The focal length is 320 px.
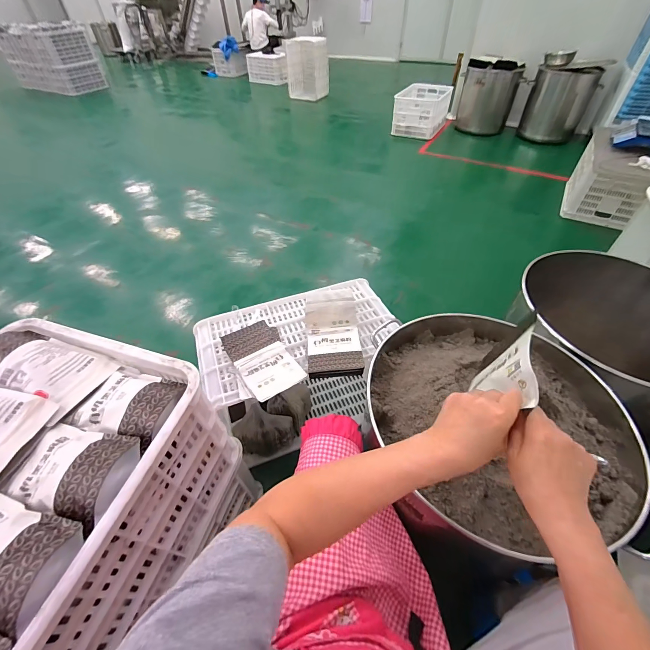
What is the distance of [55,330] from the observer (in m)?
0.59

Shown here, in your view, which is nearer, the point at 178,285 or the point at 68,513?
the point at 68,513

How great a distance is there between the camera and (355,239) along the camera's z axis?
6.588 ft

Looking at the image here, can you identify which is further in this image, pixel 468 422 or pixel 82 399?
pixel 82 399

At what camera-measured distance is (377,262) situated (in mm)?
1883

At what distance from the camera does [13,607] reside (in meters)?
0.33

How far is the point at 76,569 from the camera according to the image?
14.26 inches

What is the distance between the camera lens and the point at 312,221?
6.996 feet

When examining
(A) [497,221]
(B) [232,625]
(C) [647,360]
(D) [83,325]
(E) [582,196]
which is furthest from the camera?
(E) [582,196]

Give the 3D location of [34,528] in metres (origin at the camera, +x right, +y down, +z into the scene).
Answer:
(-0.348, 0.243, 0.387)

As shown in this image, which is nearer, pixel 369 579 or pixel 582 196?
pixel 369 579

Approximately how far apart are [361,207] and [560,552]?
211.8 cm

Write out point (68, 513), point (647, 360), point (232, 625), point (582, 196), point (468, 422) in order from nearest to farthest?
point (232, 625)
point (468, 422)
point (68, 513)
point (647, 360)
point (582, 196)

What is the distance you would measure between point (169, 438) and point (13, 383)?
0.29m

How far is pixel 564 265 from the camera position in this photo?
1065 millimetres

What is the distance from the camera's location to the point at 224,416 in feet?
3.65

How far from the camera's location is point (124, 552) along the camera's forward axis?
46.1 centimetres

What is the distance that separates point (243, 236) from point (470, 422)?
6.645 ft

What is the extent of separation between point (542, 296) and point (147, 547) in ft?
4.16

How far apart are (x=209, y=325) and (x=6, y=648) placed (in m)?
0.71

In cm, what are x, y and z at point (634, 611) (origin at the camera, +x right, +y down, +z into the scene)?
(25.9, 23.9, 26.7)

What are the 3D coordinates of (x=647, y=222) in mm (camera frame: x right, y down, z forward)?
(1428, -456, 1405)

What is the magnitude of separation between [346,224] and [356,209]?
16.1 centimetres
